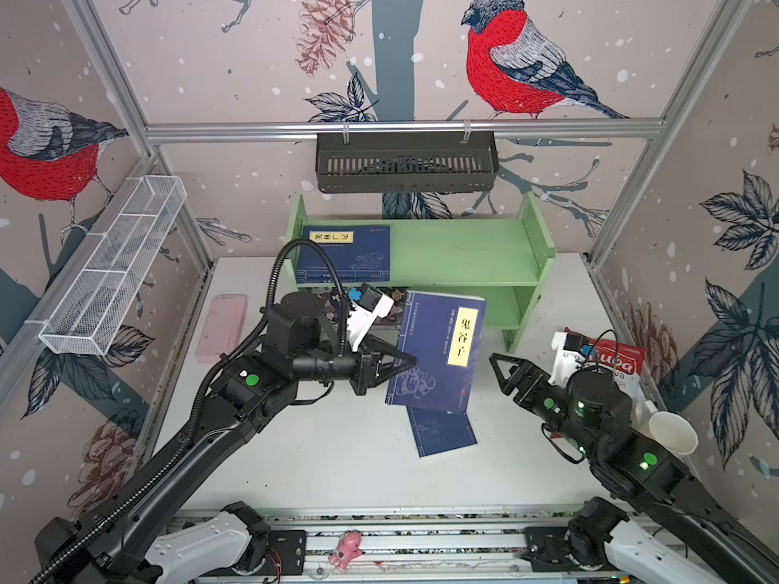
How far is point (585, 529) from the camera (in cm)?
65.0
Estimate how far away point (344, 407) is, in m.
0.927
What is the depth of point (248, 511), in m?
0.679
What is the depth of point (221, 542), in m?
0.579
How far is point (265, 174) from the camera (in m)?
1.058
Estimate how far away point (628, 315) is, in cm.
111.4
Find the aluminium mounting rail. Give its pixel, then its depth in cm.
(479, 546), 76.2 cm
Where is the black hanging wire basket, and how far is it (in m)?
(348, 162), 0.949 m
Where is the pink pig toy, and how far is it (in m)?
(349, 548), 0.733 m
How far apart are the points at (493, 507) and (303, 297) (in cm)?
59.5
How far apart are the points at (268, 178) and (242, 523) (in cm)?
78.8
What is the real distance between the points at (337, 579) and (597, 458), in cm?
49.5
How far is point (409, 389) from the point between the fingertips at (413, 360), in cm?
4.7
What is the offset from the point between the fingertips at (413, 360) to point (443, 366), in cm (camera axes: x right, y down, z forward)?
4.8, 0.9, 0.4
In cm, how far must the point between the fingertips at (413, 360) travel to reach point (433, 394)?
6.4
